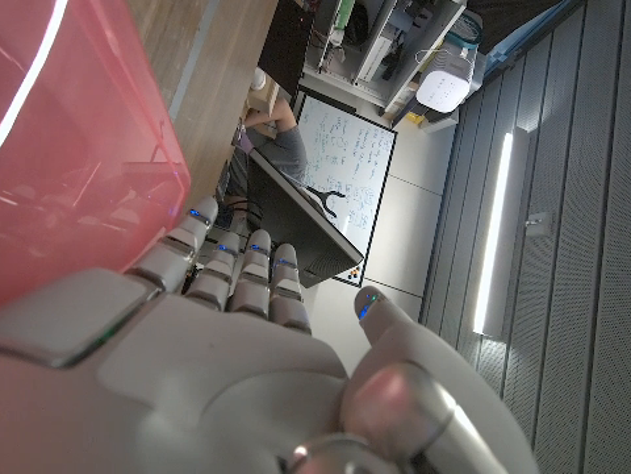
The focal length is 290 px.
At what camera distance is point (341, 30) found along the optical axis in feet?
6.574

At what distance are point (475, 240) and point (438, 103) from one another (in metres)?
0.934

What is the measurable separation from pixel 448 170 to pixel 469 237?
2.492 ft

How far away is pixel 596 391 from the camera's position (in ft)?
3.945

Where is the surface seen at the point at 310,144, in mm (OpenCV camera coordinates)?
(-37, -642, 2201)

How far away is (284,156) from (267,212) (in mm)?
736

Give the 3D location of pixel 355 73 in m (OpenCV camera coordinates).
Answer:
(0.320, -1.215, 2.381)

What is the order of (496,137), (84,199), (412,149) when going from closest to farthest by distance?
(84,199)
(496,137)
(412,149)

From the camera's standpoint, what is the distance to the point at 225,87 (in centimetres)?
39.7

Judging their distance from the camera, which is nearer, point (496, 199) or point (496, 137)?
point (496, 199)

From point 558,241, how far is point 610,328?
0.455m

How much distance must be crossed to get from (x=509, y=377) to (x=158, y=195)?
1.949 meters

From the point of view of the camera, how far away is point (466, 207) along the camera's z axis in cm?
230.2

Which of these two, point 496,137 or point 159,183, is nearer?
point 159,183

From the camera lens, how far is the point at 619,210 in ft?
4.336

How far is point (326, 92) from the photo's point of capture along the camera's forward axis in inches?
94.01

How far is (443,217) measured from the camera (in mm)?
2529

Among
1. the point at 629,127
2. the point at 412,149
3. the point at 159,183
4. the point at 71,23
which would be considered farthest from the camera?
the point at 412,149

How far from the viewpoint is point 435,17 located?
1.868m

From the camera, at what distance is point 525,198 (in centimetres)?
181.8

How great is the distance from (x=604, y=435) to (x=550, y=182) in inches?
45.47

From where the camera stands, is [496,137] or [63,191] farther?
[496,137]

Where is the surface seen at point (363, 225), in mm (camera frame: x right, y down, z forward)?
(360, -76, 2209)
